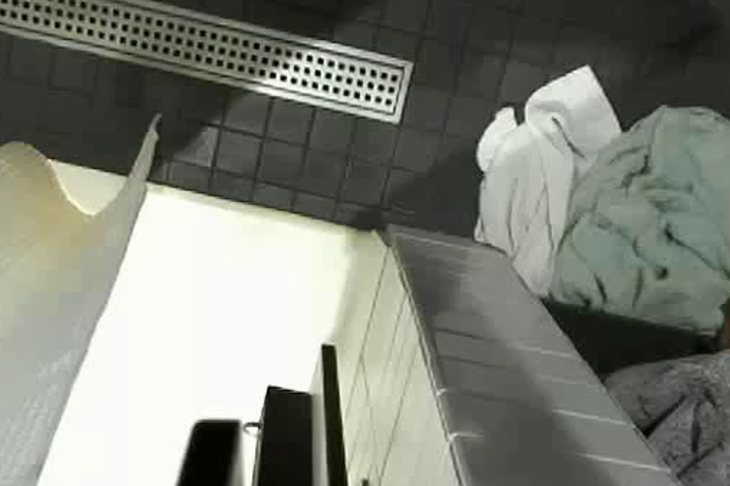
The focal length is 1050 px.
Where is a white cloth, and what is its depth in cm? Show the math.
Position in the image: (535, 154)
Endpoints: (479, 143), (573, 185)
Span in pixels = √((573 - 479)² + (185 - 143)²) = 103 px
Actual span ≈ 12.2 cm
Depth = focal length · actual span / span in pixels = 1050 · 12.2 / 103 = 124.4 cm
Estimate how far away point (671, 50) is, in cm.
123.2
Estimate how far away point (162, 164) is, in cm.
127.3
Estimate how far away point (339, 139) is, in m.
1.26
